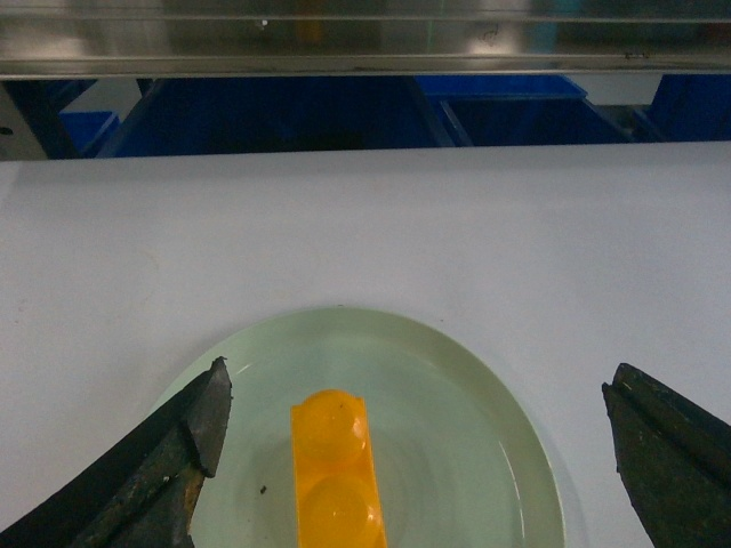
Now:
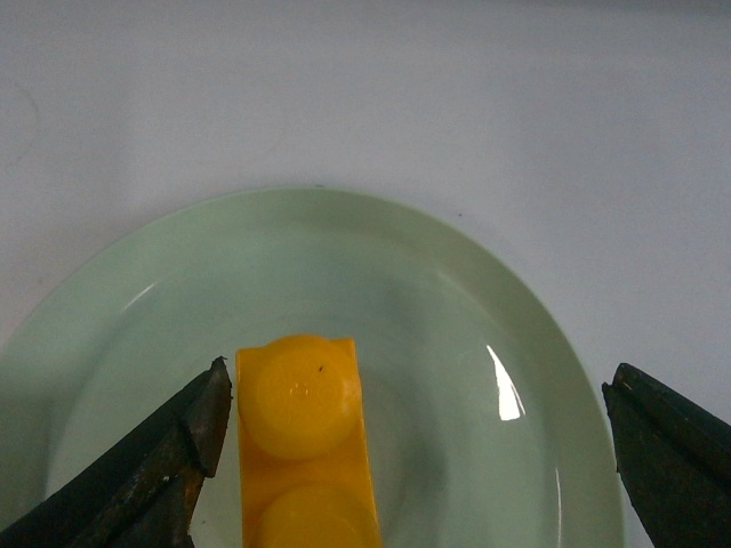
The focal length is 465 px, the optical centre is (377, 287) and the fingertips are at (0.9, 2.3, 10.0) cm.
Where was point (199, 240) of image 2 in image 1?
[261, 346]
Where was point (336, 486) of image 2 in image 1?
[353, 481]
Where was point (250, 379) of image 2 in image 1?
[298, 420]
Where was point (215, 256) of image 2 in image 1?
[271, 356]
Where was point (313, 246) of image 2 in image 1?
[337, 347]
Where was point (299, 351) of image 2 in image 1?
[327, 396]
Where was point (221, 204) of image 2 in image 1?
[275, 321]
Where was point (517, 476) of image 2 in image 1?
[490, 502]
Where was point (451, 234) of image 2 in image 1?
[433, 333]
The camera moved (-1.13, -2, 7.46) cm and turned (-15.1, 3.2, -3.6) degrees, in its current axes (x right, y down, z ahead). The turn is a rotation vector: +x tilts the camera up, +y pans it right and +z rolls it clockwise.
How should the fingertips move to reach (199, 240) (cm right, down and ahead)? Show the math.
Match in image 1: (261, 346)
Lens distortion: small
With the camera's turn undone = (261, 346) rotated by (15.1, -3.2, 3.6) degrees = (233, 214)
Disparity in x = 233 - 199 = 34 px
Pixels from centre = 233 - 377 = -144 px
Depth = (focal length × move right - pixels from centre × move ahead) / disparity = (465 × (-1.13) - (-144) × 7.46) / 34 = (-525.45 - (-1074.24)) / 34 = 548.79 / 34 = 16.1 cm
Right of the camera = (x - centre x) × depth / focal length = (199 - 377) × 16.1 / 465 = -6.2 cm
Down from the camera = (y - centre y) × depth / focal length = (240 - 287) × 16.1 / 465 = -1.6 cm
From the fingertips = (right, down, depth) - fingertips = (-6.2, -1.6, 16.1) - (0.9, 2.3, 10.0) = (-7.1, -3.9, 6.1) cm
Between the fingers? no
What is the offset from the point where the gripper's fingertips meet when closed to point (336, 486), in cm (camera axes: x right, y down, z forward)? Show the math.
Match in image 1: (353, 481)
Lens distortion: small
With the camera's turn undone = (353, 481) rotated by (15.1, -3.2, 3.6) degrees = (322, 347)
Disparity in y = 347 - 486 = -139 px
Pixels from centre = 347 - 287 = 60 px
Depth = (focal length × move down - pixels from centre × move ahead) / disparity = (465 × (-2) - 60 × 7.46) / (-139) = (-930 - 447.6) / (-139) = -1377.6 / (-139) = 9.9 cm
Right of the camera = (x - centre x) × depth / focal length = (336 - 377) × 9.9 / 465 = -0.9 cm
Down from the camera = (y - centre y) × depth / focal length = (486 - 287) × 9.9 / 465 = 4.2 cm
From the fingertips = (right, down, depth) - fingertips = (-0.9, 4.2, 9.9) - (0.9, 2.3, 10.0) = (-1.8, 1.9, -0.1) cm
Between the fingers? maybe
